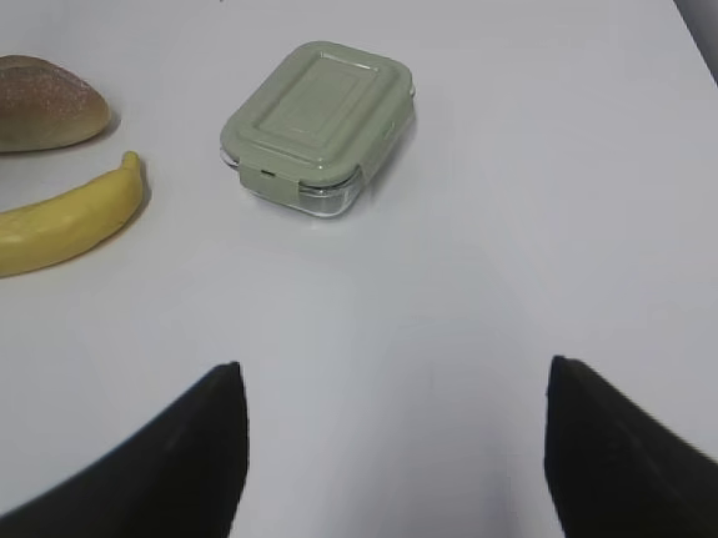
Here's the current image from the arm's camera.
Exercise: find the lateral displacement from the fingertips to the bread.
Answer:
0.246 metres left
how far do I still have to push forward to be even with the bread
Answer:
roughly 0.365 metres
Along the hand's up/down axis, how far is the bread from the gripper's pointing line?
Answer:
0.002 metres up
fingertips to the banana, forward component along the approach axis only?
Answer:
roughly 0.284 metres
